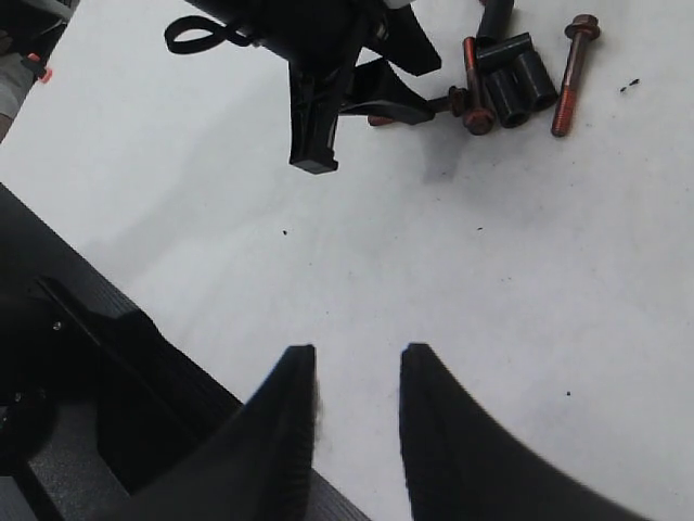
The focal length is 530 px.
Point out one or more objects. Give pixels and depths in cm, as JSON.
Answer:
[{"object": "white cloth", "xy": [488, 271], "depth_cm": 32.4}]

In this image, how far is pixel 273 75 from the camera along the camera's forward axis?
458mm

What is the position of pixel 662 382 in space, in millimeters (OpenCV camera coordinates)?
(154, 72, 268)

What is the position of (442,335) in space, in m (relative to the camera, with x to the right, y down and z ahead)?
(0.055, 0.060, 0.327)

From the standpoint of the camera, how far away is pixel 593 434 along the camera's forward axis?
10.87 inches

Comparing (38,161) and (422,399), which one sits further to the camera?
(38,161)

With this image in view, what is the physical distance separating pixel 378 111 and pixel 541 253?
12.6 cm

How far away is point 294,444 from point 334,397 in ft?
0.873

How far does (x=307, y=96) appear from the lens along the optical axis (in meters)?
0.271

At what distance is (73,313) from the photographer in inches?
19.04

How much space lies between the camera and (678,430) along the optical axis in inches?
10.23

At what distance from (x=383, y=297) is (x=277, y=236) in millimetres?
105

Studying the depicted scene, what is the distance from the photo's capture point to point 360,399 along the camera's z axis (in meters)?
0.341

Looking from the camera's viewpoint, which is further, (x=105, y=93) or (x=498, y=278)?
(x=105, y=93)

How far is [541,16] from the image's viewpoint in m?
0.355

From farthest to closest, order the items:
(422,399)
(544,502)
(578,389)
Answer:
(578,389)
(422,399)
(544,502)

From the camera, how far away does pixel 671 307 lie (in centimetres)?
27.5

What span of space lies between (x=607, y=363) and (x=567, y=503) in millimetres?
243
